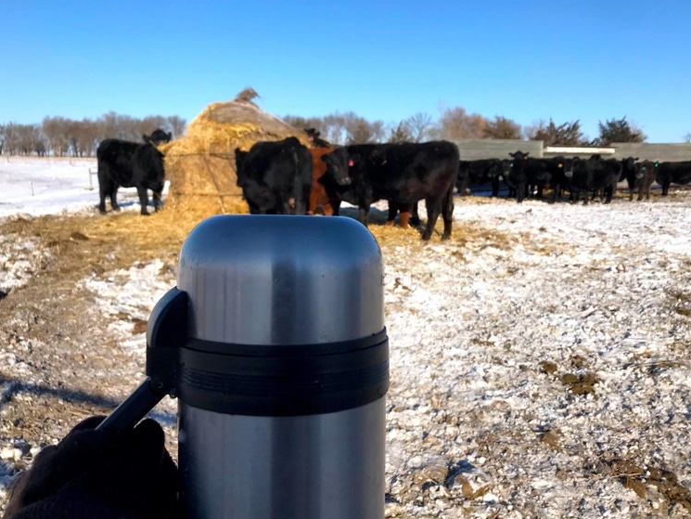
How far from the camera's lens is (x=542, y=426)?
3474 millimetres

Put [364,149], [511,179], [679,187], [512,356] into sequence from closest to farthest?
[512,356] → [364,149] → [511,179] → [679,187]

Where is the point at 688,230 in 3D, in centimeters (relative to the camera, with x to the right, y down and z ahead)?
(566, -47, 946)

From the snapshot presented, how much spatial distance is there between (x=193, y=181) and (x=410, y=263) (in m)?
5.76

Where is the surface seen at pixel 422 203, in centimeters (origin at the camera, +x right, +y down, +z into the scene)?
(191, -137, 1439)

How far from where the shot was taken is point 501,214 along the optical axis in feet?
39.8

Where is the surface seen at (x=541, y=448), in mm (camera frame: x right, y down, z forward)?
(1104, 1067, 3239)

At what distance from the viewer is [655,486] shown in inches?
112

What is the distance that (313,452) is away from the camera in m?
0.90

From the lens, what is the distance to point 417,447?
3.28 metres

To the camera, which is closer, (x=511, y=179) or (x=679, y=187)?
(x=511, y=179)

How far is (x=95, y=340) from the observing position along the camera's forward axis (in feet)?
15.6

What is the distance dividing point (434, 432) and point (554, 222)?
8.30 meters

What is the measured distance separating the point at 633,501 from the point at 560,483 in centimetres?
34

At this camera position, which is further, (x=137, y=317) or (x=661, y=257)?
(x=661, y=257)

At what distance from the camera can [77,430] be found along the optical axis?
103cm

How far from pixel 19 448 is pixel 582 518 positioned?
286cm

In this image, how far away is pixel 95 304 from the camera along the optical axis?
18.0 feet

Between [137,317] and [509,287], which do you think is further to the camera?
[509,287]

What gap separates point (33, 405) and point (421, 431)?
93.6 inches

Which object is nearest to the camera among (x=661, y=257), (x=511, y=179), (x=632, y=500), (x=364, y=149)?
(x=632, y=500)

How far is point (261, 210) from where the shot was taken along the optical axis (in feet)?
30.6

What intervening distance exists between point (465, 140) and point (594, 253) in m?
17.1
